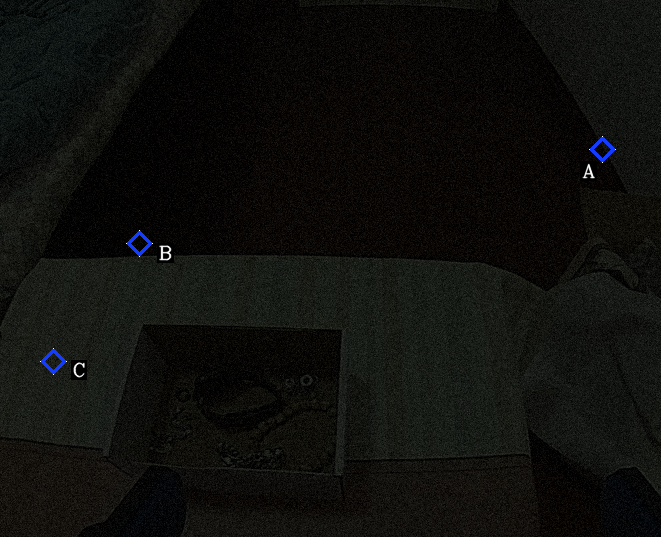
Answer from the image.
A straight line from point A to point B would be 50.7 inches long.
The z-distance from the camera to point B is 46.9 inches.
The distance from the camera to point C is 18.5 inches.
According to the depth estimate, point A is 50.2 inches from the camera.
